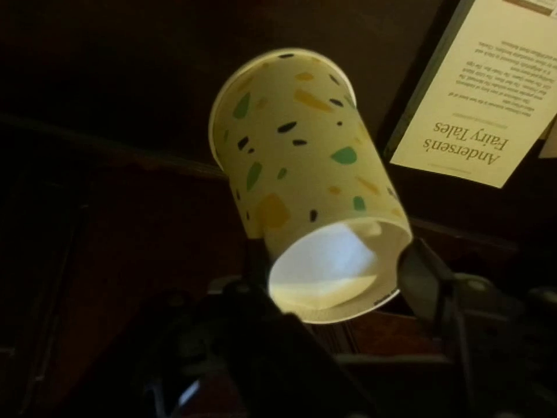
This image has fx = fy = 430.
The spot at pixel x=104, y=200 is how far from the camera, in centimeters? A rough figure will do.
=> 32
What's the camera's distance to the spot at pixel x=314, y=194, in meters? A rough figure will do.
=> 0.15
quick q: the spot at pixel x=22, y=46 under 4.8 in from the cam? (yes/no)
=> No.
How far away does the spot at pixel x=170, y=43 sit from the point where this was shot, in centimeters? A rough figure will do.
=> 32
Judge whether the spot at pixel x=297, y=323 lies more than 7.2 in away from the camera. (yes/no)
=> No.
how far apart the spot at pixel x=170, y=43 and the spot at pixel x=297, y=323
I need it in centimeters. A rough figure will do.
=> 28
